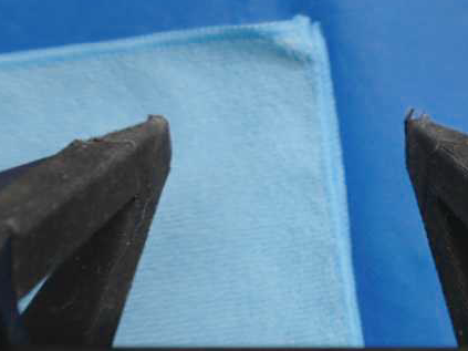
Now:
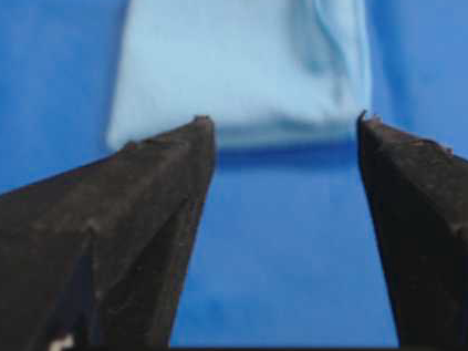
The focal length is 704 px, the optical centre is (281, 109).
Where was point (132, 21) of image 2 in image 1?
out of view
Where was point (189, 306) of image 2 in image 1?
out of view
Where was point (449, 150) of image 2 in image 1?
on the gripper
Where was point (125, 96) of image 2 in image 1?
out of view
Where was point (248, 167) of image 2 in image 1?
out of view
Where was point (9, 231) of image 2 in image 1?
on the gripper
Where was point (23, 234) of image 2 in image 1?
on the gripper
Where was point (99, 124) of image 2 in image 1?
out of view
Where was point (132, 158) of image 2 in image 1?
on the gripper
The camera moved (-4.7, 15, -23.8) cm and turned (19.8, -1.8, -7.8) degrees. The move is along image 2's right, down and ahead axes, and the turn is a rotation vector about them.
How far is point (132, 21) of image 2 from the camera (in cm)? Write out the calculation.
Match in image 1: out of view, so can't triangulate
Depth by eye ~ 45.9 cm
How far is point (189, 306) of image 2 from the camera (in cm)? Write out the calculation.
Match in image 1: out of view, so can't triangulate
Depth by eye ~ 34.5 cm
